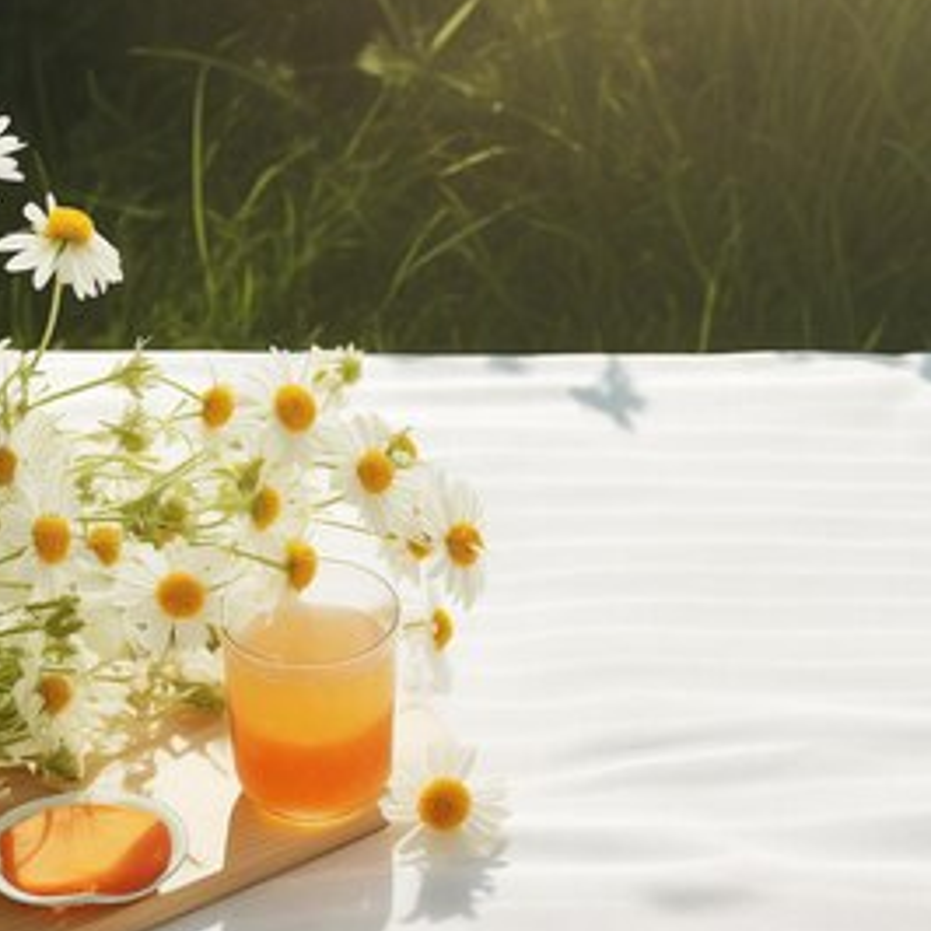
Please, the length of the glass of orange juice at pixel <316, 698>? (in m)
Answer:
0.09 m
What's the grasp width for the glass of orange juice at pixel <316, 698>? (in m)
Answer:
0.06 m
How far off is the daisy flower at pixel <449, 533> from whoever took this picture? (in m)
Answer:
1.27 m
Give the true size of the daisy flower at pixel <449, 533> along its longest axis. (in m)
Answer:
0.05 m
How far is the glass of orange juice at pixel <316, 698> from me, looking through this camera? (in m)
Answer:
1.24 m
